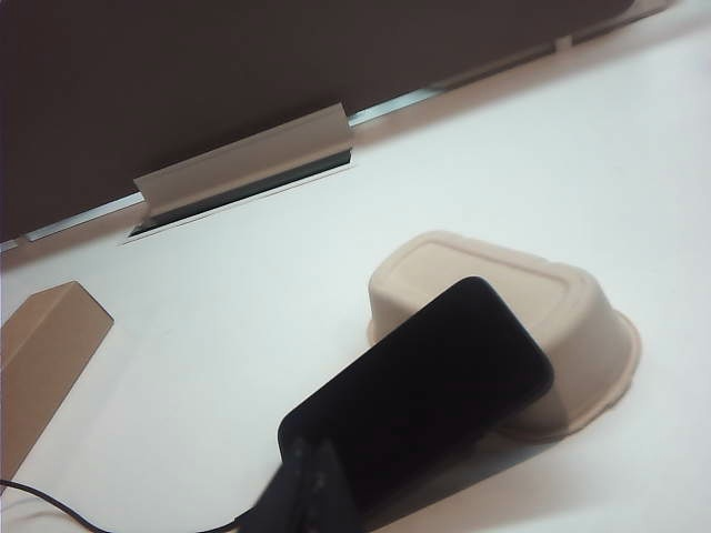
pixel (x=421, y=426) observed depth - 269 mm
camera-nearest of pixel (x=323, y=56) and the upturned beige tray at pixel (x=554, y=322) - the upturned beige tray at pixel (x=554, y=322)
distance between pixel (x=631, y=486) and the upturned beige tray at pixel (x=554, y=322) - 86 mm
